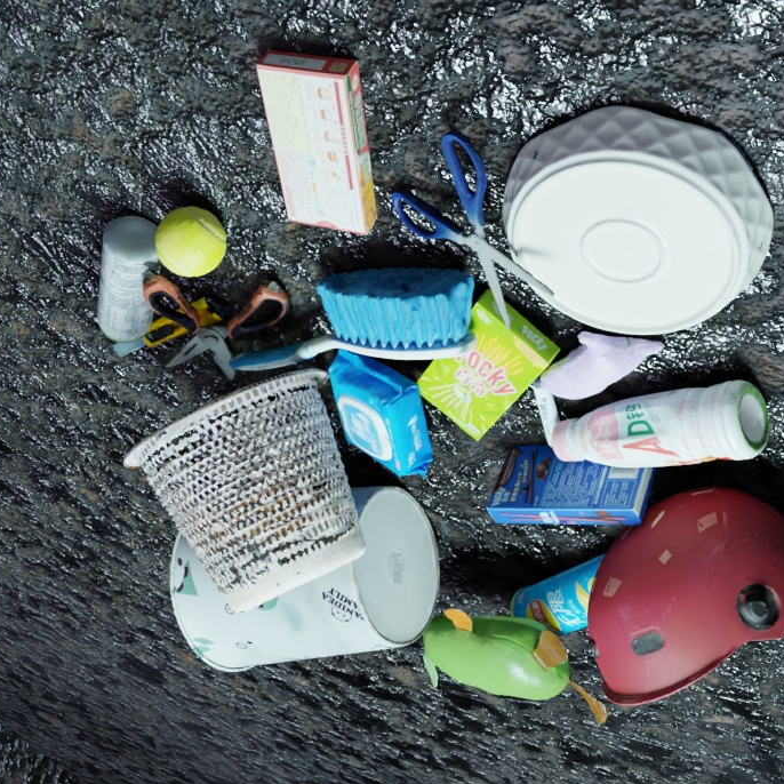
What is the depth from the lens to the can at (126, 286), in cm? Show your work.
Edges: (133, 215), (123, 341)
Physical size parallel to the image plane: about 12.9 cm
Size in pixels = sqrt((133 - 123)^2 + (341 - 215)^2) = 126 px
Focal length: about 1050 px
Depth = focal length * physical size / size in pixels = 1050 * 12.9 / 126 = 107.5 cm
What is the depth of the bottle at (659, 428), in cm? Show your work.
Edges: (550, 437), (767, 417)
Physical size parallel to the image plane: about 19.7 cm
Size in pixels = sqrt((767 - 550)^2 + (437 - 417)^2) = 218 px
Depth = focal length * physical size / size in pixels = 1050 * 19.7 / 218 = 94.9 cm
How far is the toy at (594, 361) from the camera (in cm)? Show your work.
Edges: (539, 384), (663, 344)
Physical size parallel to the image plane: about 11.5 cm
Size in pixels = sqrt((663 - 539)^2 + (384 - 344)^2) = 130 px
Depth = focal length * physical size / size in pixels = 1050 * 11.5 / 130 = 92.9 cm
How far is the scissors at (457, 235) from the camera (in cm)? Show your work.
Edges: (441, 137), (550, 301)
Physical size parallel to the image plane: about 15.7 cm
Size in pixels = sqrt((550 - 441)^2 + (301 - 137)^2) = 197 px
Depth = focal length * physical size / size in pixels = 1050 * 15.7 / 197 = 83.7 cm
